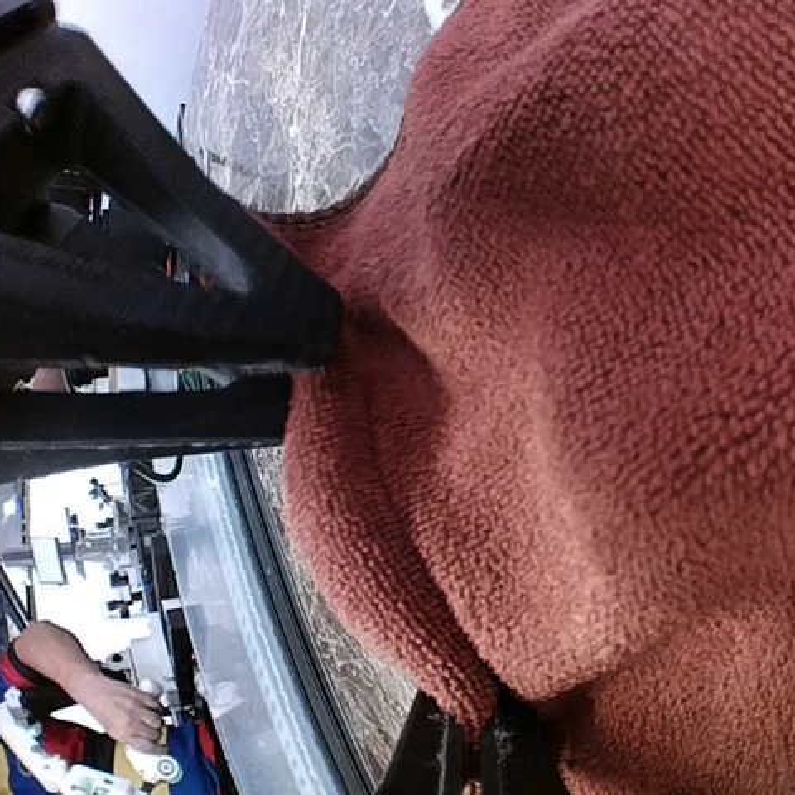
Question: Say whether the towel at (651, 448) is less than 4 cm from the pincer tips.
Answer: no

